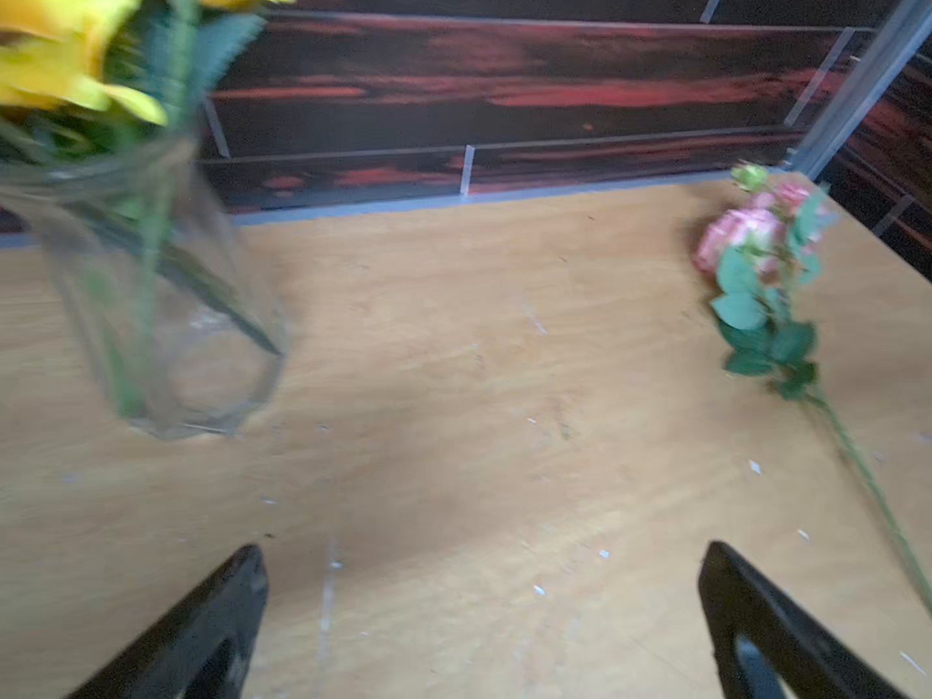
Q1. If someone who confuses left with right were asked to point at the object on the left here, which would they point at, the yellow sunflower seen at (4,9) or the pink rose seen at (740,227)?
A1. The pink rose

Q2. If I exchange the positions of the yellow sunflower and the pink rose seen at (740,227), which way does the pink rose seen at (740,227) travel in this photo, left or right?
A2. Left

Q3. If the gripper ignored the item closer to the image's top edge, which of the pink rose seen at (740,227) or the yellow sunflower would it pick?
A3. The pink rose

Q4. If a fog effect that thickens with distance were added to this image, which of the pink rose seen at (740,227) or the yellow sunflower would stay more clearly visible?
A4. The yellow sunflower

